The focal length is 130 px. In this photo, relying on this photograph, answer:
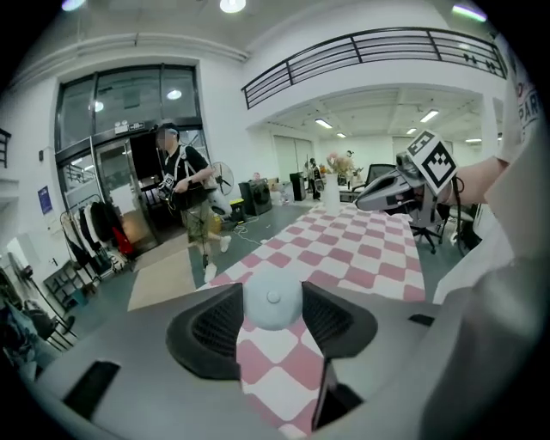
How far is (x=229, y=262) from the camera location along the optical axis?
1668 millimetres

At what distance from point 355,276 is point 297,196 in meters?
4.547

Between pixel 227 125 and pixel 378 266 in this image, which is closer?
pixel 378 266

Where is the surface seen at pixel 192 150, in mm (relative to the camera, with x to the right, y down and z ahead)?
(-728, -652, 1009)

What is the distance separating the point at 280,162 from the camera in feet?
15.335

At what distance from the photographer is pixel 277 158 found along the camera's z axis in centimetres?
436.7

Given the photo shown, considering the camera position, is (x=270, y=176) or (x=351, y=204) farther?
(x=270, y=176)

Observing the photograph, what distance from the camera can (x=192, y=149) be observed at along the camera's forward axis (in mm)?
1002

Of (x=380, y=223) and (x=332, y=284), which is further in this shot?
(x=380, y=223)

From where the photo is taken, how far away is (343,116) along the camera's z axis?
3.193 m

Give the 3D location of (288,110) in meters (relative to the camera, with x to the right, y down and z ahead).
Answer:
(0.385, -2.532, 2.419)

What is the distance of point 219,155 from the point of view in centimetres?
288.4

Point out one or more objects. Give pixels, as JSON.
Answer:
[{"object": "tape measure", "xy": [273, 298]}]

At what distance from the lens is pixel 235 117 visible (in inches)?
115.11

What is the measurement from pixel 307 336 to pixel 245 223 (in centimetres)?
271.5

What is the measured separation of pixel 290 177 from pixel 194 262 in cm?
402.6

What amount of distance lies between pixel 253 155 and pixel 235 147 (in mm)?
610

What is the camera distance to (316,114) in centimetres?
317.2
